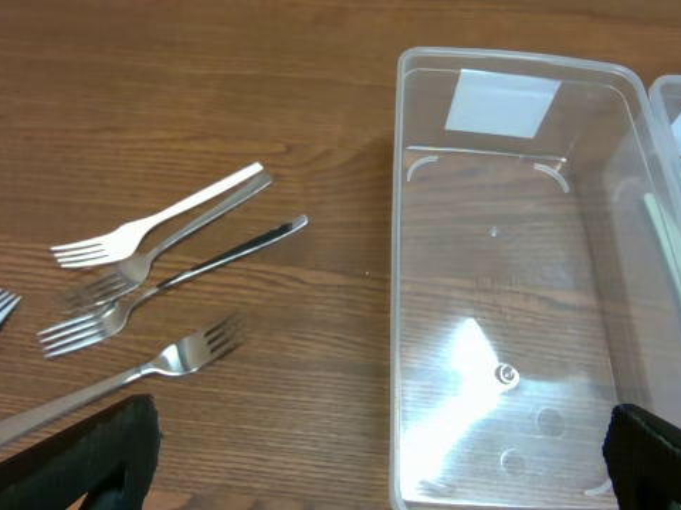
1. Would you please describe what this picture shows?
Several forks lie on a brown wooden surface beside a clear plastic container, with part of another container at the right edge and dark gripper fingers in the lower corners.
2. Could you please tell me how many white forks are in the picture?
Just one
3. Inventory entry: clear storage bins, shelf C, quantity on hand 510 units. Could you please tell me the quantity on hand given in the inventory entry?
The quantity on hand is 510 units.
4. Say the depth of the forks at (136, 235).
0.37 meters
5. What's the distance from my viewpoint to the spot at pixel (458, 344)?
0.33 meters
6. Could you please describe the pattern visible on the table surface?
The surface has a brown wood grain with darker streaks.
